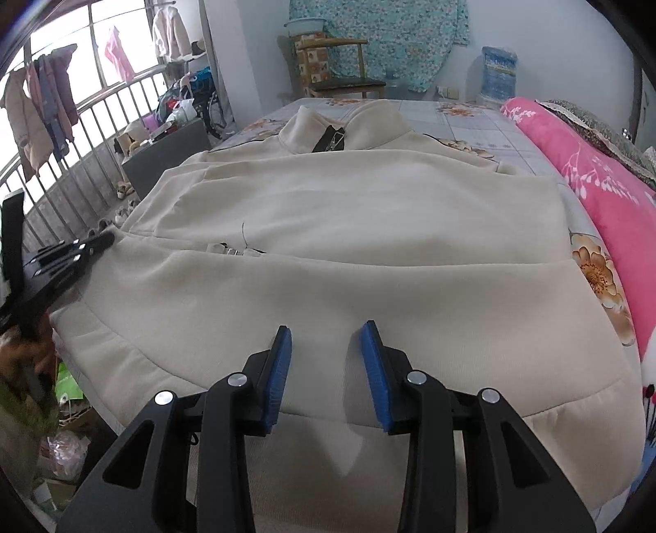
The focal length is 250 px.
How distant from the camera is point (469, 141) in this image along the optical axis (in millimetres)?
303

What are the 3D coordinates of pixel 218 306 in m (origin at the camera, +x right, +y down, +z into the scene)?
(-0.064, 0.021, 0.142)

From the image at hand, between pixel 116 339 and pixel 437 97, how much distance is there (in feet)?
6.916

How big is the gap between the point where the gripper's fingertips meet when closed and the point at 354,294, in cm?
2.8

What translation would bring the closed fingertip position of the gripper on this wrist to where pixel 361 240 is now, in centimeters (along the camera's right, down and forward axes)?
(2.1, -5.6, 2.4)

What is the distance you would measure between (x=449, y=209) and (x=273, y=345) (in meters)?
0.148

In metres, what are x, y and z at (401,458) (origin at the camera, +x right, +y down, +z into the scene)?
(0.031, 0.077, 0.079)

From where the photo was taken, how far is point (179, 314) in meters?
0.144

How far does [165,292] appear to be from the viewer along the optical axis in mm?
157

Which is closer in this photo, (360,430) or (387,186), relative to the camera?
(360,430)

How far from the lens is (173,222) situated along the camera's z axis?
0.208 m

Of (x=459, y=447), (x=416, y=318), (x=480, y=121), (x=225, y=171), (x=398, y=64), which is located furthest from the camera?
(x=398, y=64)

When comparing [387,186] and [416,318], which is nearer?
[416,318]

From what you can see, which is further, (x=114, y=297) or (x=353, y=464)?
(x=114, y=297)

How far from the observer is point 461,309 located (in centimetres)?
11.7

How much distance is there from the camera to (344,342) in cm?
11.9

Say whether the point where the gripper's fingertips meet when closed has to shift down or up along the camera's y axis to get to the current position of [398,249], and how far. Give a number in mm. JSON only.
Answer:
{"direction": "up", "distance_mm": 49}

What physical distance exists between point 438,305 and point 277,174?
0.207 m

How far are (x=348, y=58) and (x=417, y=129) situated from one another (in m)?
1.733

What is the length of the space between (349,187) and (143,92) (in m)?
2.799

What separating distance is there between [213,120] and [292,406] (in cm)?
226.7

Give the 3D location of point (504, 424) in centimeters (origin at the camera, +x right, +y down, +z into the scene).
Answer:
(5.3, 4.5, 5.0)

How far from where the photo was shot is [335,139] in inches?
11.34

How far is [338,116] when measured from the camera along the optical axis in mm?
432

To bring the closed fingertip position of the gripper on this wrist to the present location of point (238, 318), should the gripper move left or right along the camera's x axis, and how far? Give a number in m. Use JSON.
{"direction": "left", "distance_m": 0.050}

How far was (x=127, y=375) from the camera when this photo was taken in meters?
0.110

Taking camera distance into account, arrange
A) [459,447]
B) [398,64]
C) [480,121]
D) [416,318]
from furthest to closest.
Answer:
1. [398,64]
2. [480,121]
3. [416,318]
4. [459,447]
